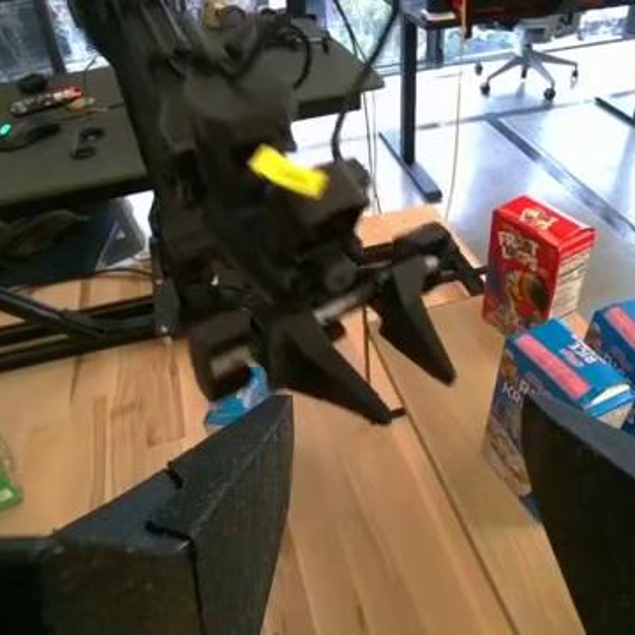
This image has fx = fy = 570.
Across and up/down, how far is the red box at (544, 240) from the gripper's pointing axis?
132 mm to the right and 45 mm down
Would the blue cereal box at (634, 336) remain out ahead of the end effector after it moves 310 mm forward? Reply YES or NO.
NO
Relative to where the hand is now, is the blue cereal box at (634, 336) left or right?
right
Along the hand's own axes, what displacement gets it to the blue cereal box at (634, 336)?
157 mm to the right, 78 mm down and 230 mm forward
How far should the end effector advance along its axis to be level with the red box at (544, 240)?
345 mm
